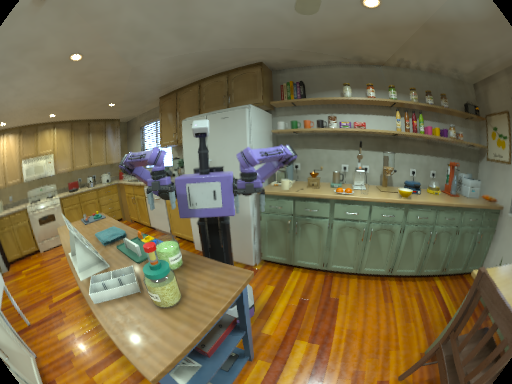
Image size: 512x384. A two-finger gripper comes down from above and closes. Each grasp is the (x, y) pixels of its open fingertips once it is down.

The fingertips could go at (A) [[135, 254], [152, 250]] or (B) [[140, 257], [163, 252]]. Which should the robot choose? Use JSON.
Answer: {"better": "B", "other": "finger_hits_object"}

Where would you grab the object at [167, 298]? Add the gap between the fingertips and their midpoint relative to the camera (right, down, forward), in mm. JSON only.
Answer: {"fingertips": [[143, 256], [160, 252]], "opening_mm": 61, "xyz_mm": [-331, 199, 496]}

